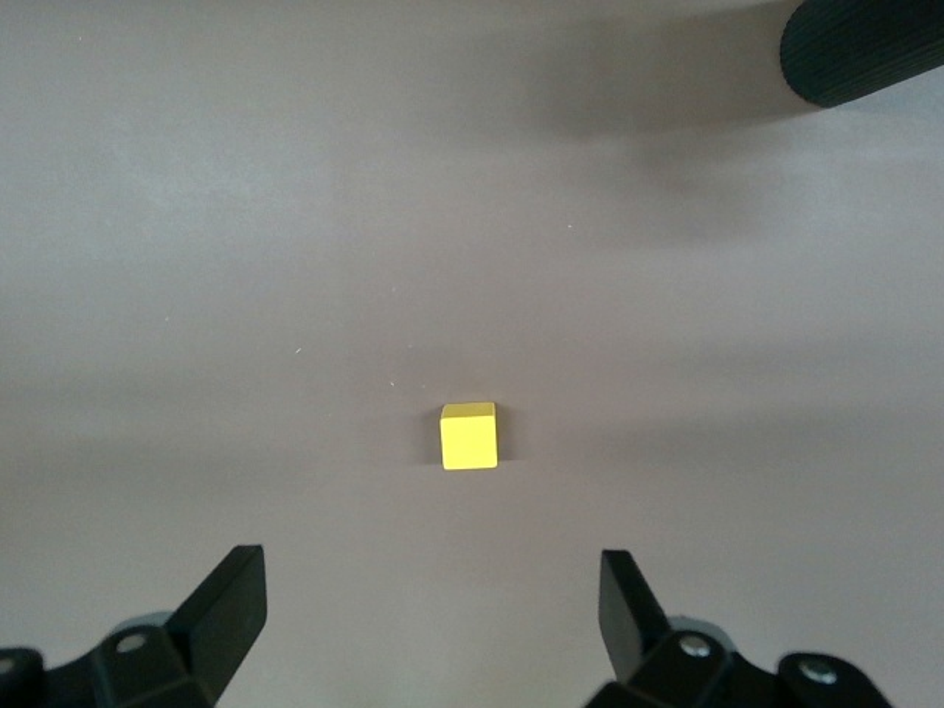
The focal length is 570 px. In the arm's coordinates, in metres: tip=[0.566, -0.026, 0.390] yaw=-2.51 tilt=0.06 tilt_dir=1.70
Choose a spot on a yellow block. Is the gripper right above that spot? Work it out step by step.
Yellow block: at (469, 437)
Going straight down, the gripper lands at: (471, 351)
Gap right in the picture ≈ -0.001 m
Gap up in the picture ≈ -0.067 m
Picture right, in the arm's axes = (cos(yaw), sin(yaw)) = (cos(-2.51), sin(-2.51)) = (-0.807, -0.590)
Picture up, in the arm's axes = (-sin(yaw), cos(yaw)) = (0.590, -0.807)
Move = gap right · picture right + gap up · picture up = -0.001 · (-0.807, -0.590) + (-0.067) · (0.590, -0.807) = (-0.039, 0.055) m
New position = tip + move = (0.566, -0.026) + (-0.039, 0.055) = (0.527, 0.029) m
Distance to move = √((-0.039)² + 0.055²) = 0.067 m
Lined up (within 0.02 m)? 0.067 ≥ 0.02, so no
